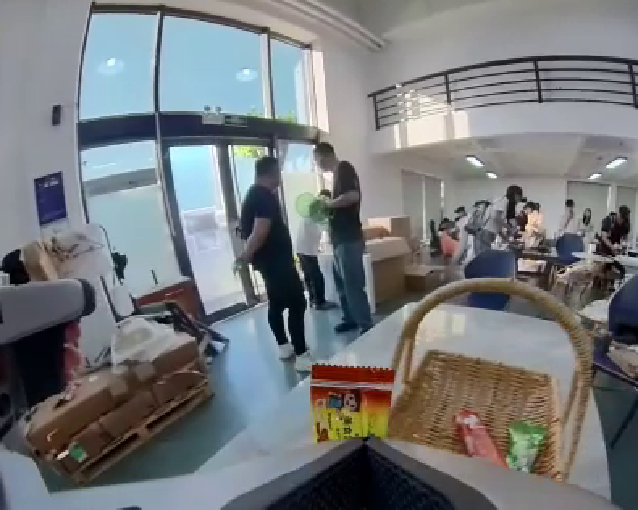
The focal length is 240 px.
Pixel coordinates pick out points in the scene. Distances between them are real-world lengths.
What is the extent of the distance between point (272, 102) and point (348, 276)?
3.146m

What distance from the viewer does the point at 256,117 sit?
11.592 feet

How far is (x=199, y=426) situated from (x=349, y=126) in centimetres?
490.8

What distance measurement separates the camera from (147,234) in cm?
276.7

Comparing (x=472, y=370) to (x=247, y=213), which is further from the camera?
(x=247, y=213)

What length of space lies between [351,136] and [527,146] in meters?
3.201

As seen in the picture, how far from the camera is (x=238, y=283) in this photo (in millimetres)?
3565

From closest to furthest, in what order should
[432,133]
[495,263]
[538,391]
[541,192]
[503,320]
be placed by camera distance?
[538,391] → [503,320] → [495,263] → [432,133] → [541,192]

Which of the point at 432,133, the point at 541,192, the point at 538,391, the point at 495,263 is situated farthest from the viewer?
the point at 541,192

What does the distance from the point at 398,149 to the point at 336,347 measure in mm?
3964

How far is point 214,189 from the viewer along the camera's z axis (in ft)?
10.971

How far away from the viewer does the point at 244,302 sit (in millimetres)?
3561

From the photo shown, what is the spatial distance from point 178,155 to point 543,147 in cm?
567.9

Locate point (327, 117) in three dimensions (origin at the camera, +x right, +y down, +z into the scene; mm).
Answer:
(70, -2372, 4163)

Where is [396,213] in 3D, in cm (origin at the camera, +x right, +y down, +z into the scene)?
(175.0, -100.2, 557.8)

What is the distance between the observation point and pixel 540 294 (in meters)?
0.109

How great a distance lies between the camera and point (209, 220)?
3.300m

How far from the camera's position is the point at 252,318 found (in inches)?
127.16

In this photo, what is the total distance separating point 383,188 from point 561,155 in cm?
375.1

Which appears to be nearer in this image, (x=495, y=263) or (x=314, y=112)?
(x=495, y=263)

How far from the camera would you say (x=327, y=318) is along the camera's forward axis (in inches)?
111.56

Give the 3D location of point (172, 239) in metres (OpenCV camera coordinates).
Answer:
(-1.797, -0.249, 2.953)

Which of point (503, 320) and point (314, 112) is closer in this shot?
point (503, 320)
